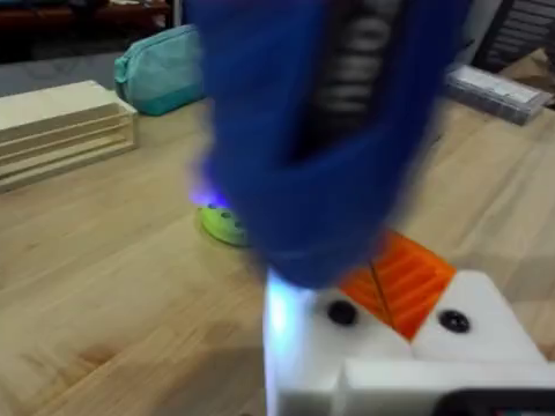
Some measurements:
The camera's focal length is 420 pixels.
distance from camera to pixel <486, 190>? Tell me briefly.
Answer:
The distance from the camera to pixel <486, 190> is 57.9 centimeters.
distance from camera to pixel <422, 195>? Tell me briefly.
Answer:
The distance from the camera to pixel <422, 195> is 54.5 centimeters.
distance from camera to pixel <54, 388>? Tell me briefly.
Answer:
The distance from the camera to pixel <54, 388> is 27.5 centimeters.
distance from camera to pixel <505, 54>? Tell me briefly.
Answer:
The distance from the camera to pixel <505, 54> is 156.5 centimeters.
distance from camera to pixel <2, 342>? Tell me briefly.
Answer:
The distance from the camera to pixel <2, 342> is 29.4 centimeters.
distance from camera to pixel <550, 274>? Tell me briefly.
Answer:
The distance from the camera to pixel <550, 274> is 46.0 centimeters.
